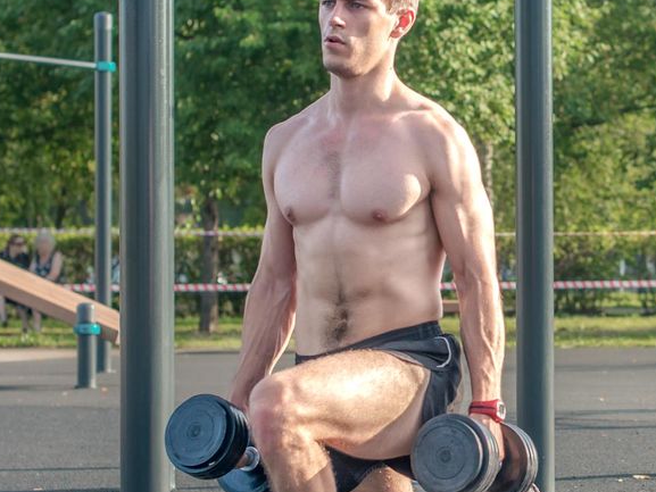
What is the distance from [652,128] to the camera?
36.8m

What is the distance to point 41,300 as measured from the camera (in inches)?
590

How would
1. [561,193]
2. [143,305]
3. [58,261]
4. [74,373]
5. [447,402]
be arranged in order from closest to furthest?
[447,402] < [143,305] < [74,373] < [58,261] < [561,193]

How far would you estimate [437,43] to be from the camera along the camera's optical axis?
24.7 meters

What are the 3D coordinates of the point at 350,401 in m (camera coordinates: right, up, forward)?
(0.06, -0.39, 4.75)

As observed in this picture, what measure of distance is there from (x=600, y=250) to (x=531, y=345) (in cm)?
2447

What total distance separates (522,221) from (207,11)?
18.4 m

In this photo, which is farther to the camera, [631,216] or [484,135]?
[631,216]

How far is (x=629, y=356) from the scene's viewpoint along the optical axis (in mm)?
20354

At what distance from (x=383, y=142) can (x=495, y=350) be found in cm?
63

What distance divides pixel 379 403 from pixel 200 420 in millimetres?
492

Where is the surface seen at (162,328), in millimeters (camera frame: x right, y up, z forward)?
(-541, -271, 6148)

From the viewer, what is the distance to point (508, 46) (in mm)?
26388

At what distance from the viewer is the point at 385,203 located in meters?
4.98

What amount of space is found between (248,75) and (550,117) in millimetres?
18201

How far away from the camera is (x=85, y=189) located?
35136mm

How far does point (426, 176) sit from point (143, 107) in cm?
144

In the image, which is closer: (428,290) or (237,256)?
(428,290)

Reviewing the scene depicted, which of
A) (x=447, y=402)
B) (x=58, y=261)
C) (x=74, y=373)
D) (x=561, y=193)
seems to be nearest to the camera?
(x=447, y=402)

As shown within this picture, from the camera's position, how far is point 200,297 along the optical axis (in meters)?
30.6

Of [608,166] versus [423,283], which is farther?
[608,166]

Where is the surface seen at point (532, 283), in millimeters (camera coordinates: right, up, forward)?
(858, -157, 7886)

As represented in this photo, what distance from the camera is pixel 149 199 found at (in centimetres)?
612
